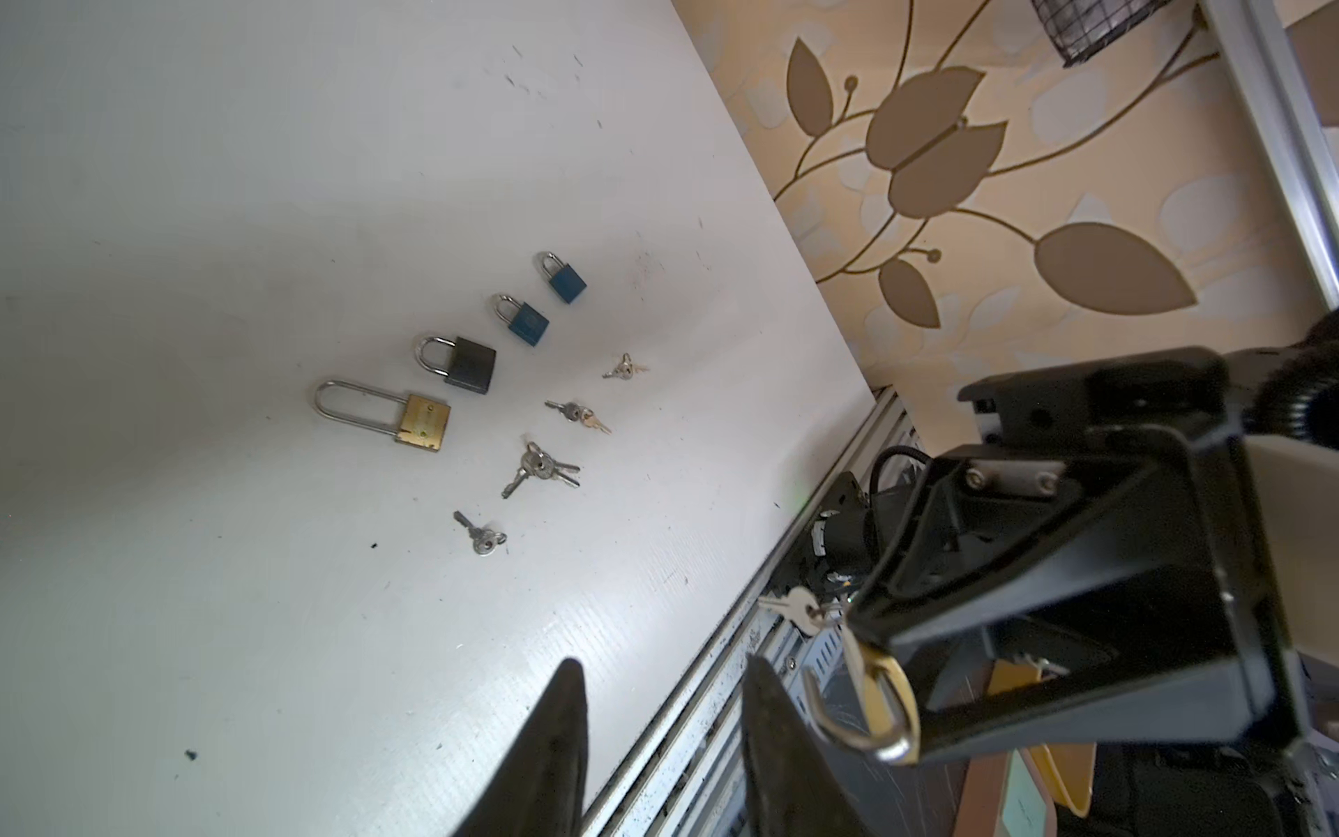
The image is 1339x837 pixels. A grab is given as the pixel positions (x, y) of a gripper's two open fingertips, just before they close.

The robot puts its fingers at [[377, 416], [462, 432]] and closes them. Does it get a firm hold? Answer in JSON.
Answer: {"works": true}

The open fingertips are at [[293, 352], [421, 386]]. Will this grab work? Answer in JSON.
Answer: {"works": false, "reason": "misses"}

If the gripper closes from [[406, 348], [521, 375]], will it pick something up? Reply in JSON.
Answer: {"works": true}

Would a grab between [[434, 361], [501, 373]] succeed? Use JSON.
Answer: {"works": true}

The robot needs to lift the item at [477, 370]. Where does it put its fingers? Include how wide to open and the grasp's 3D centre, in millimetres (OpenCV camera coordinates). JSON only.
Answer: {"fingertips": [[458, 326], [479, 409]], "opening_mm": 59, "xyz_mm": [-143, -34, 333]}

